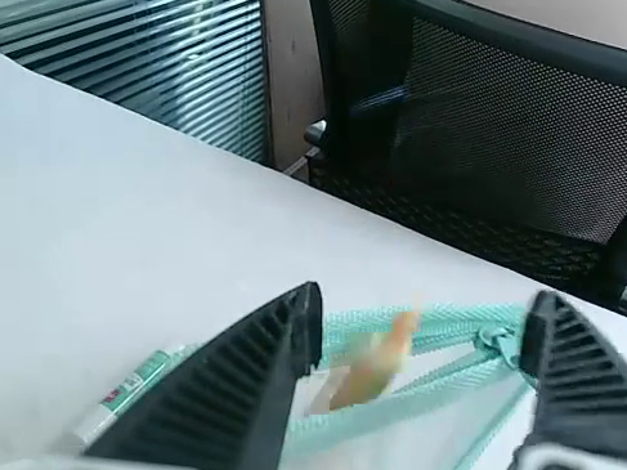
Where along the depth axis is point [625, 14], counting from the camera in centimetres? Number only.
66.5
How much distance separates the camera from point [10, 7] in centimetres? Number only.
84.5
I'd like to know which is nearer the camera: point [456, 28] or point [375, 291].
point [375, 291]
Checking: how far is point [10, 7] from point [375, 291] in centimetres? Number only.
70.5
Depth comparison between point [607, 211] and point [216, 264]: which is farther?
point [607, 211]
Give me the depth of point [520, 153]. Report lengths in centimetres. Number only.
62.7
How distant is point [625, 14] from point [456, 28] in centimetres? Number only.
26.9
